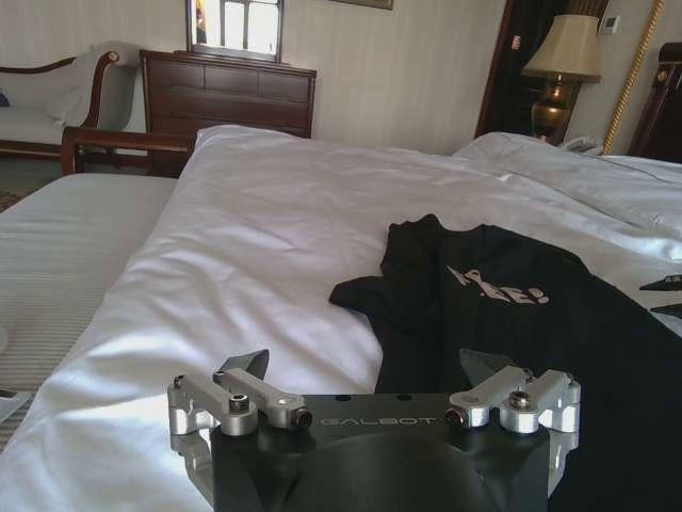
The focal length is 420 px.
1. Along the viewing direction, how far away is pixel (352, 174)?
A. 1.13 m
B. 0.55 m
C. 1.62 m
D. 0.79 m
A
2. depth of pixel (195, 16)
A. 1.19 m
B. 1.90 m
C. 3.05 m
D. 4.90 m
C
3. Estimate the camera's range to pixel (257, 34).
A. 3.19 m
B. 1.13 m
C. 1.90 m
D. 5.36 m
A
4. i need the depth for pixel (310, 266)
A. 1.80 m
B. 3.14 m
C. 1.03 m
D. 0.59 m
D
